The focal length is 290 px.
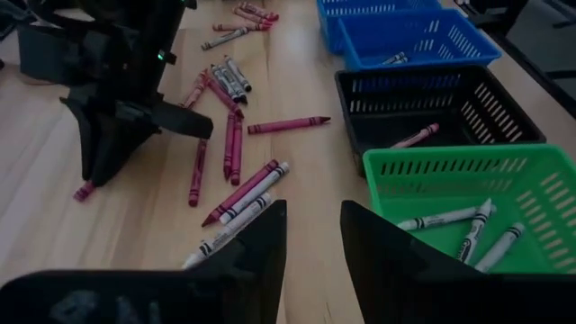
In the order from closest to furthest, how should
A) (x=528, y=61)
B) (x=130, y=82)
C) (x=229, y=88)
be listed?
1. (x=130, y=82)
2. (x=229, y=88)
3. (x=528, y=61)

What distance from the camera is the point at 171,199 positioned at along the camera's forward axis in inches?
10.72

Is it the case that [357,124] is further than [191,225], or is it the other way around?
[357,124]

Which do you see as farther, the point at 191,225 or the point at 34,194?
the point at 34,194

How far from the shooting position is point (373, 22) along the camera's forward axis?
14.69 inches

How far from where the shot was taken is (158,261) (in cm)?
23.5

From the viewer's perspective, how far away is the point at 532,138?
0.239 meters

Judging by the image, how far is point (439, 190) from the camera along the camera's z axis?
256mm

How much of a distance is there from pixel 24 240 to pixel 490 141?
17.12 inches

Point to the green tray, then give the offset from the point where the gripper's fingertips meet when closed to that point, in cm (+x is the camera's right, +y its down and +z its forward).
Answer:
(468, 181), offset (14.3, -0.4, 13.9)

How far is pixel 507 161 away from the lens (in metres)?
0.234

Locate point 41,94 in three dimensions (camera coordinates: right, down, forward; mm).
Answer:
(-326, -91, 379)

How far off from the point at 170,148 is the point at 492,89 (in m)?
0.330

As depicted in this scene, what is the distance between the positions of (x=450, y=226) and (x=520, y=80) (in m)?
0.250

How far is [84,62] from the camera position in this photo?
211mm

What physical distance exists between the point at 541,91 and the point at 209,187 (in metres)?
0.403

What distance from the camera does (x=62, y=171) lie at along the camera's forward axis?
298 millimetres

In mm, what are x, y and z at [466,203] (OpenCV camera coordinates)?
(156, 35, 256)
